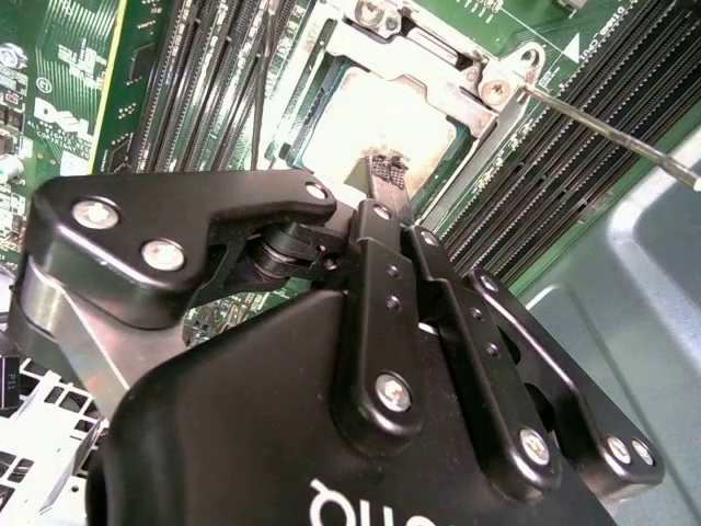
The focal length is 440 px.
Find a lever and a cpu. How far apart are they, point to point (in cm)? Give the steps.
Lever: pixel (613, 136), depth ≈ 9.9 cm
Cpu: pixel (367, 122), depth ≈ 14.3 cm
Gap across the image ≈ 5.7 cm
Depth gap = 14.3 - 9.9 = 4.4 cm
Total distance = √(gap across the image² + depth gap²) = √(5.7² + 4.4²) = 7.2 cm
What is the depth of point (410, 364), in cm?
7.6
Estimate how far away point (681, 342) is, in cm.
12.2
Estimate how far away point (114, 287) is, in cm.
6.8
